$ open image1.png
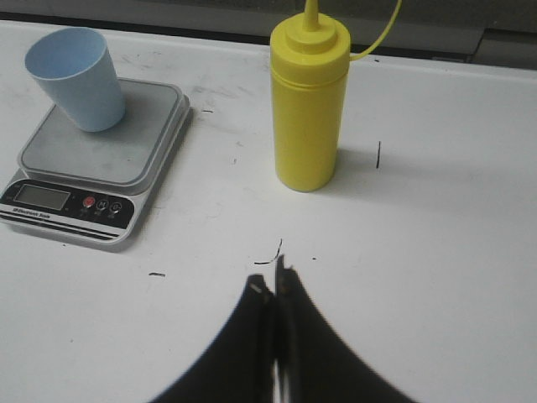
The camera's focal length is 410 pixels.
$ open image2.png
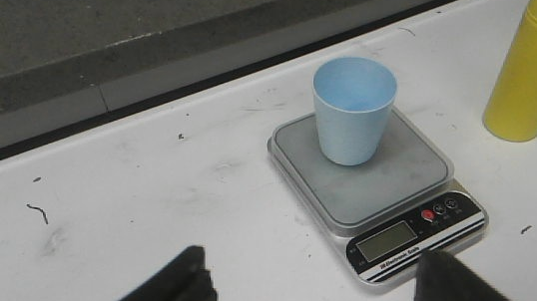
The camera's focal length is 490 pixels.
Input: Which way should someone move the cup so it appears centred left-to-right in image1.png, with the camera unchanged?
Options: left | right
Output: right
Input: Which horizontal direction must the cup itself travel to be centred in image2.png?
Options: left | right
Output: left
